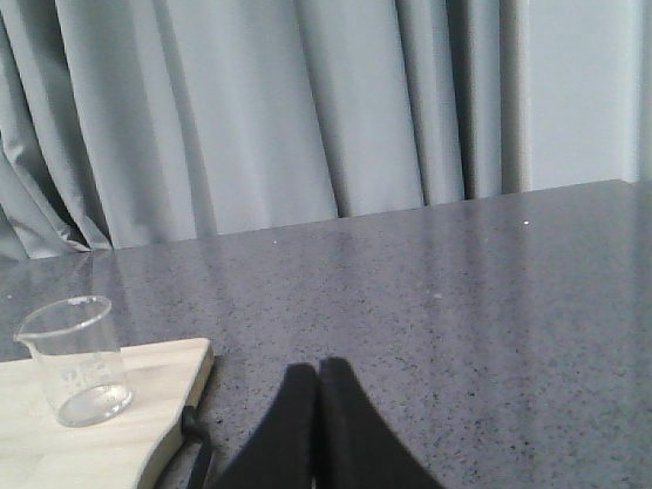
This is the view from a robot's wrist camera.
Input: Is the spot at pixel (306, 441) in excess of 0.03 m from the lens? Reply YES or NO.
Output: YES
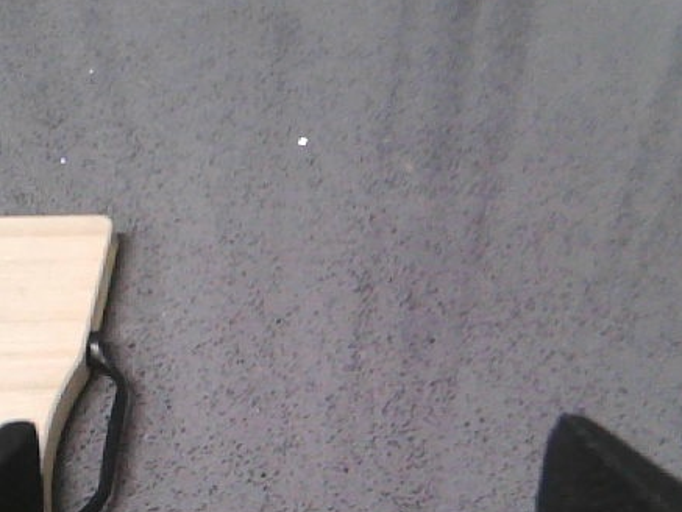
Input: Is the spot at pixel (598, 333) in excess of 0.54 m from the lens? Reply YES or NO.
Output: NO
